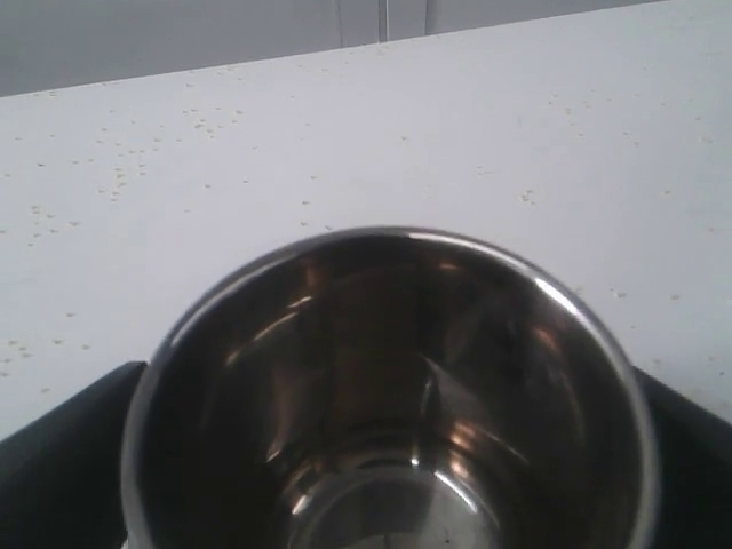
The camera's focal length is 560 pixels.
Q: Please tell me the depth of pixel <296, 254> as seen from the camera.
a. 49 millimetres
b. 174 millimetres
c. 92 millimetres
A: c
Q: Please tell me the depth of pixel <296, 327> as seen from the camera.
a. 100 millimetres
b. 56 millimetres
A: a
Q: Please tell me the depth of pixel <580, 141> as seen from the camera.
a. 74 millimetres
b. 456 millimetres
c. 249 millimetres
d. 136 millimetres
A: c
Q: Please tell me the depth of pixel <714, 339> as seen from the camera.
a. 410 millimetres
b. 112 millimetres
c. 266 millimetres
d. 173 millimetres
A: d
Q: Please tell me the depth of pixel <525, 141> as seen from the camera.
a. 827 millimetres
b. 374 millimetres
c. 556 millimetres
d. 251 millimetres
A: d
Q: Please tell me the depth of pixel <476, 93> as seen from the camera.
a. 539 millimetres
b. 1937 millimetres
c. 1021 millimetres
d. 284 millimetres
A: d
